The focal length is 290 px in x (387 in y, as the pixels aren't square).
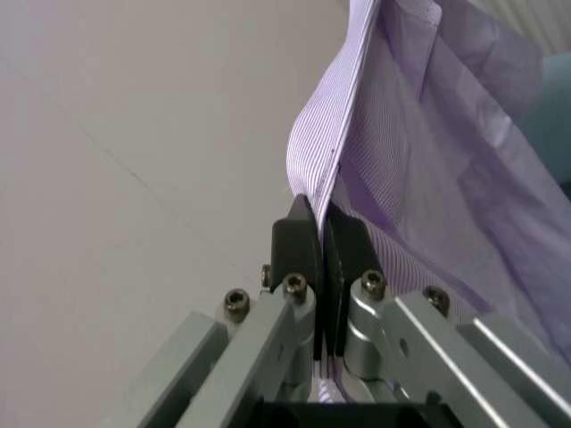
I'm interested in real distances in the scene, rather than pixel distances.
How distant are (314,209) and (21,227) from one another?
1.801ft

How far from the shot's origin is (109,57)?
21.35 inches

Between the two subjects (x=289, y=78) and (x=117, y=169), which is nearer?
(x=117, y=169)

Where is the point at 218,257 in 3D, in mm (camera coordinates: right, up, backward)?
(-138, -65, -596)

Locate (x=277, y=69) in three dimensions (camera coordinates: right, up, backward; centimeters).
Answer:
(-1.9, 27.3, -71.9)

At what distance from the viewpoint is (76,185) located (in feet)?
1.621

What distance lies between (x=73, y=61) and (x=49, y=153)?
0.446ft

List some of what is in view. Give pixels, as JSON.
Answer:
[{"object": "cloth", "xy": [428, 178]}]

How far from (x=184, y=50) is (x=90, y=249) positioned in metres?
0.353

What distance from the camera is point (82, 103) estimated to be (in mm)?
513

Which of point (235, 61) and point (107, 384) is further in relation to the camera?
point (235, 61)

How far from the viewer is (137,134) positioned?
0.551 meters

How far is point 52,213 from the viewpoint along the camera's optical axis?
18.65 inches

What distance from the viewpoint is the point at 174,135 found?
0.583 m

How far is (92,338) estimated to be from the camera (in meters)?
0.480

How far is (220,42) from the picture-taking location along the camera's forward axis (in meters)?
0.656

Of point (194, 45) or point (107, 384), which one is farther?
point (194, 45)

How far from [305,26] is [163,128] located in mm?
443
